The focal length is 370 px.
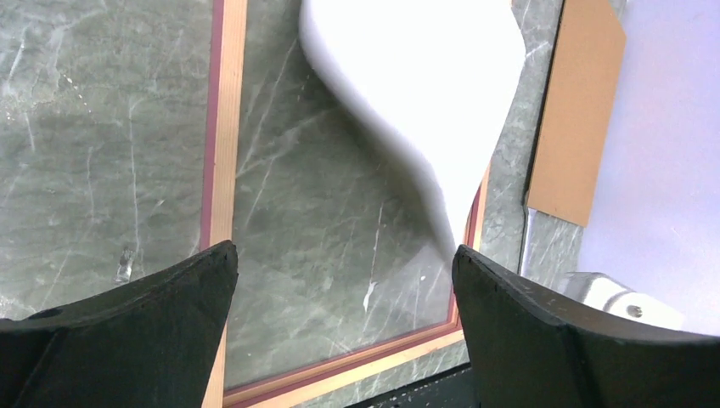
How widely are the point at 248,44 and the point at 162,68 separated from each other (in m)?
0.06

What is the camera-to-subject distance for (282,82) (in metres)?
0.28

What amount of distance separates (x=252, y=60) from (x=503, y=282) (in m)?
0.24

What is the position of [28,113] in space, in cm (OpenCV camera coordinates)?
(-17.7, -5.0, 19.4)

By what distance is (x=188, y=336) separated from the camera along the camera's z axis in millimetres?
105

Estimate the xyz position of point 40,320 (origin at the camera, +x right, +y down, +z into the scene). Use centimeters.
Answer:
(-6.3, 2.2, 7.1)

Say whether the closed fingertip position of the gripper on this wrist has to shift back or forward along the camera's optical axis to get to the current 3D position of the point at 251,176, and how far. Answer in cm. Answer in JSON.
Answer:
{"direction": "forward", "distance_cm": 13.0}

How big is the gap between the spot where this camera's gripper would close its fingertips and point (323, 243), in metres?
0.18

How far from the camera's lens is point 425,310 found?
44.6 cm

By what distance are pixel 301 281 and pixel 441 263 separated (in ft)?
0.66

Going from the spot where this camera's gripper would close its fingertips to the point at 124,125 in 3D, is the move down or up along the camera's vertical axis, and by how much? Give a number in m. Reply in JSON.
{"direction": "up", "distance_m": 0.067}

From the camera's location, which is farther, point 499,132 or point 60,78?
point 499,132

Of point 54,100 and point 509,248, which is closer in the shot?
point 54,100

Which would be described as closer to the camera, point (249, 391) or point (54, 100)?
point (54, 100)

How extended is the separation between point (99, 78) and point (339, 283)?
0.795 ft

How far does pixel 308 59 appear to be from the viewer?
295 mm

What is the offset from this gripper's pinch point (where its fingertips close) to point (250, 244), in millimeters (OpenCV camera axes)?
(-78, 12, 137)

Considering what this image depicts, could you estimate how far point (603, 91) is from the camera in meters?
0.70

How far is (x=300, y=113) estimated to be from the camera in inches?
11.74

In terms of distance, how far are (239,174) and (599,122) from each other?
2.382ft

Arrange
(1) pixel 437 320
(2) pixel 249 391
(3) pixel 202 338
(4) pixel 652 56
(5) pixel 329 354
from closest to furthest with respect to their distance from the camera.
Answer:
(3) pixel 202 338
(2) pixel 249 391
(5) pixel 329 354
(1) pixel 437 320
(4) pixel 652 56

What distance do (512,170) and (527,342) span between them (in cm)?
49.6

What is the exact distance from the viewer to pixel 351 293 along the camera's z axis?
0.36 meters

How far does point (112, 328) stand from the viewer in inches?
2.88

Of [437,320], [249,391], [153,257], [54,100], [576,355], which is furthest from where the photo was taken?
[437,320]

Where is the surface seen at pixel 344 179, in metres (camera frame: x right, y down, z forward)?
(-0.013, -0.024, 0.336)

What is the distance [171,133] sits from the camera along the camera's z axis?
0.784 feet
